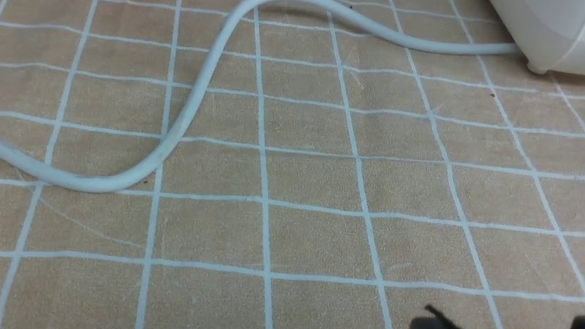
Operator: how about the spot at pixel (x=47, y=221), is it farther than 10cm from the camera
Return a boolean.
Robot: true
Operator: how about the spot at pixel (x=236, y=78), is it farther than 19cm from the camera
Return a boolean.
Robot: true
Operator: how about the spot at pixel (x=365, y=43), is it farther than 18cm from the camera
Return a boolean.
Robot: true
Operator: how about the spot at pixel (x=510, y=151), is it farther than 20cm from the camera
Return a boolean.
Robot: true
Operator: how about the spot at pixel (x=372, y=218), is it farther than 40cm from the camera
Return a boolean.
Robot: false
